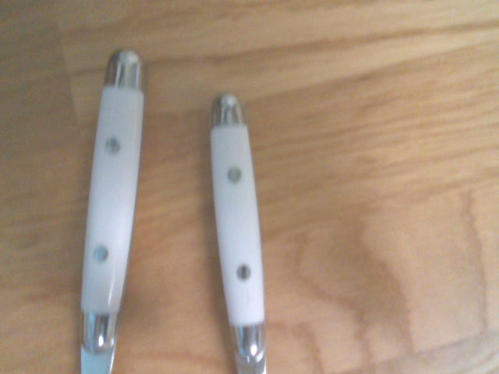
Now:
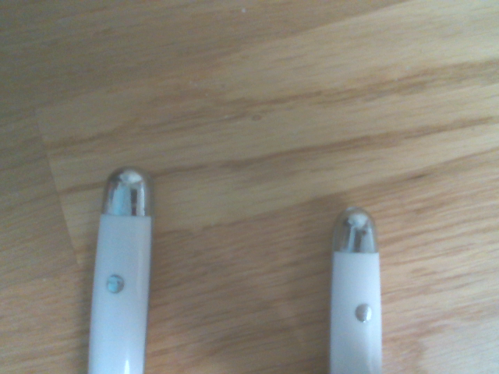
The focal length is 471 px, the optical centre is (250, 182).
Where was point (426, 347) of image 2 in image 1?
[366, 224]
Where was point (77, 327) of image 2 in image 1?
[77, 194]
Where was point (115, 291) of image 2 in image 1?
[112, 152]
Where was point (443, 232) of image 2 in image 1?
[384, 130]
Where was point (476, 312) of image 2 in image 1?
[409, 196]
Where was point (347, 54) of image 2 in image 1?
out of view
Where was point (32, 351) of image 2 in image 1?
[38, 212]
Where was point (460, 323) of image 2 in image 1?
[395, 205]
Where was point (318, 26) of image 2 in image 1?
out of view
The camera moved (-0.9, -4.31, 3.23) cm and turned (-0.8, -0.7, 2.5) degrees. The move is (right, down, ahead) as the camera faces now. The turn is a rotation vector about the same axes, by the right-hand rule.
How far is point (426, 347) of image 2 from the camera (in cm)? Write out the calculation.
Same point in image 1: (366, 224)
Lens distortion: small
Corrected for the turn = (366, 224) rotated by (0.8, 0.7, -2.5) degrees = (374, 212)
Disparity in y = 212 − 347 = -135 px
Pixels from centre = 212 − 182 = 30 px
Depth = (focal length × move down − pixels from centre × move ahead) / disparity = (471 × (-4.31) − 30 × 3.23) / (-135) = (-2030.01 − 96.9) / (-135) = -2126.91 / (-135) = 15.8 cm
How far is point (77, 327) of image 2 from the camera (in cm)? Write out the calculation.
Same point in image 1: (77, 194)
Lens distortion: small
Corrected for the turn = (77, 194) rotated by (0.8, 0.7, -2.5) degrees = (84, 195)
Disparity in y = 195 − 327 = -132 px
Pixels from centre = 195 − 182 = 13 px
Depth = (focal length × move down − pixels from centre × move ahead) / disparity = (471 × (-4.31) − 13 × 3.23) / (-132) = (-2030.01 − 41.99) / (-132) = -2072 / (-132) = 15.7 cm
